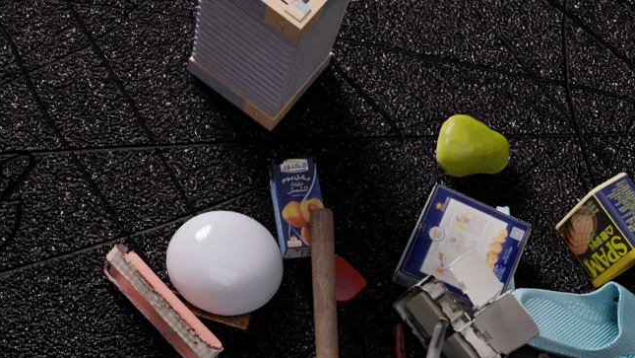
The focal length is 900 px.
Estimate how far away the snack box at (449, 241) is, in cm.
121.5
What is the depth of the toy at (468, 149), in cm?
127.5
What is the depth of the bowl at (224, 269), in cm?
113.8
